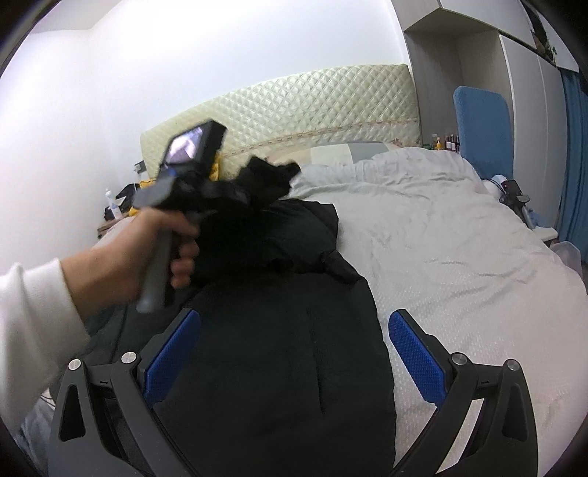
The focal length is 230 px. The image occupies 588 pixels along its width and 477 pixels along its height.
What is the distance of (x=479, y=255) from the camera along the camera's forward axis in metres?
0.315

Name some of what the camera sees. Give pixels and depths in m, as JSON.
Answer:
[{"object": "black padded jacket", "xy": [287, 367], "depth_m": 0.215}, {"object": "quilted headboard", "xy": [294, 110], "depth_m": 1.056}]

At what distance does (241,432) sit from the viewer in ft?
0.496

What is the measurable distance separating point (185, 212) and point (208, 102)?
1.248 meters

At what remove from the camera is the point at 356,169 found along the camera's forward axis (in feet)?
2.324

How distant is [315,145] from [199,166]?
1.067m

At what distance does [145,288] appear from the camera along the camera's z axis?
0.562ft

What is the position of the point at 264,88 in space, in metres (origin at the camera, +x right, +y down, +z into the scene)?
(-0.155, -0.860, 1.015)

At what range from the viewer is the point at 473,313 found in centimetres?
22.8

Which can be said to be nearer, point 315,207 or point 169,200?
point 169,200

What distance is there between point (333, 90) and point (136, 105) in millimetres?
1382

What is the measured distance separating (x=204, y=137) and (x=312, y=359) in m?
0.266

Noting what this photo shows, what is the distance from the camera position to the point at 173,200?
17.4 cm

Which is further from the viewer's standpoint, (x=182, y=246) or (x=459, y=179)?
(x=459, y=179)

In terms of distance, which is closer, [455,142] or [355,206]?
[355,206]

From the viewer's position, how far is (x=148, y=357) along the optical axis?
65 millimetres

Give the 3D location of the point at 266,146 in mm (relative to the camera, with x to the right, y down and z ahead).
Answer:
(-145, -555, 1171)

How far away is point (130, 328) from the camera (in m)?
0.291
